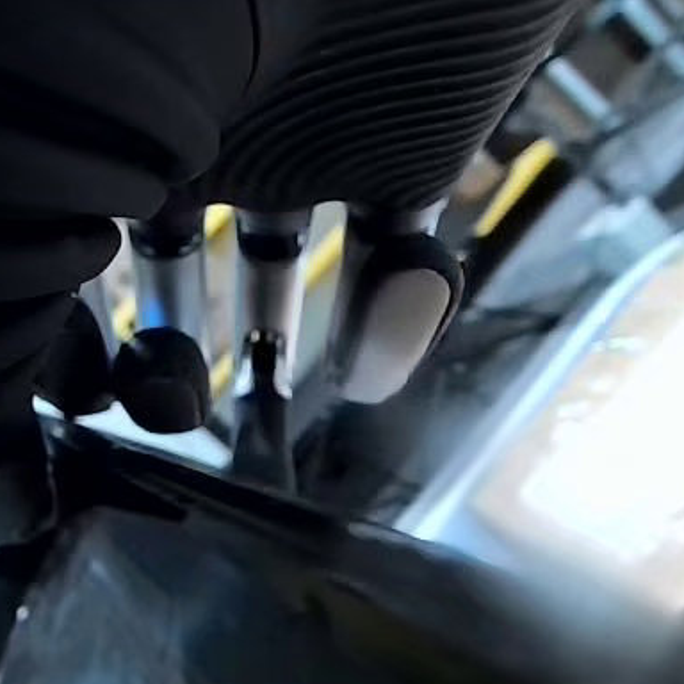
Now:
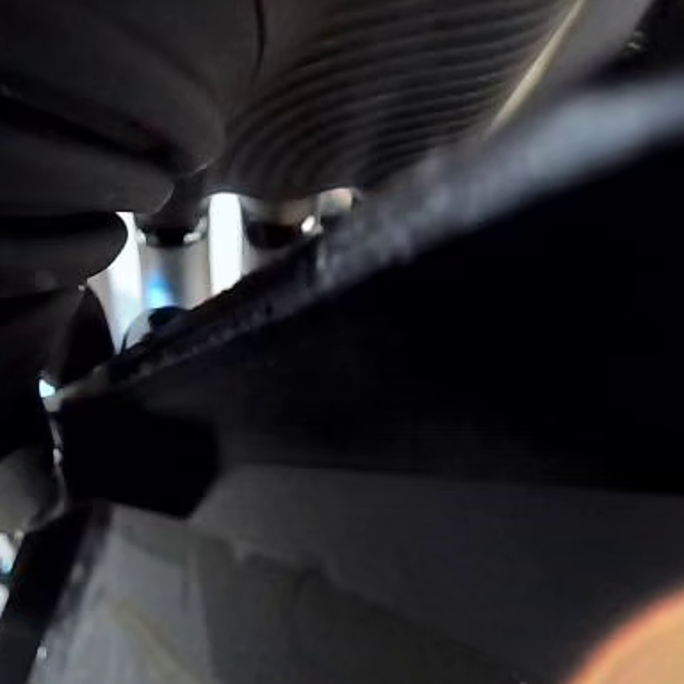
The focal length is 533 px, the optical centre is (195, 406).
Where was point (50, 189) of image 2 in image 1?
on the gripper
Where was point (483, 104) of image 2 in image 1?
on the gripper
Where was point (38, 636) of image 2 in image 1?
on the gripper
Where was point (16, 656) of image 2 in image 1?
on the gripper
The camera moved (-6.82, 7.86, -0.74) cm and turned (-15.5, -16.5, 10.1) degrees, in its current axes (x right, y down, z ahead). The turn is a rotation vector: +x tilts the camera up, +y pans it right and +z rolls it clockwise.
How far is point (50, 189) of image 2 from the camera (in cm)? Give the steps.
In image 1: it moves with the camera, so can't triangulate
Estimated depth: about 4.9 cm
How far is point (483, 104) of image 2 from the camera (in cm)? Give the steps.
In image 1: it moves with the camera, so can't triangulate
Estimated depth: about 7.3 cm
